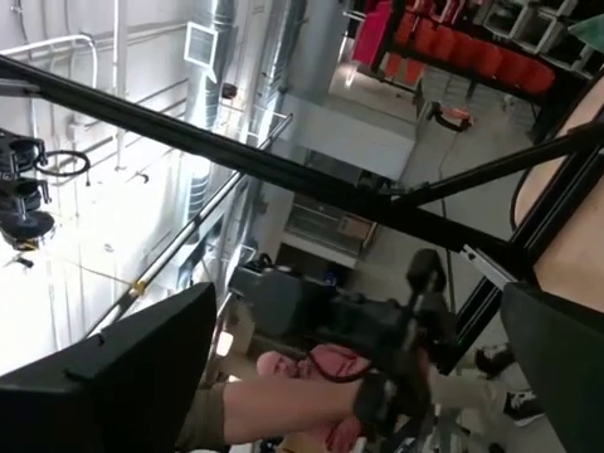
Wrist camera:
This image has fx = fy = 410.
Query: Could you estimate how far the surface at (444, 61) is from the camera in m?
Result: 2.28
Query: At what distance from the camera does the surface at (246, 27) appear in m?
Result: 4.66
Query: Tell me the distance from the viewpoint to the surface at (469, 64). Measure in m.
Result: 2.27
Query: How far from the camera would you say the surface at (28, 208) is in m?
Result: 2.57
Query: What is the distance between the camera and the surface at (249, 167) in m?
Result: 0.63
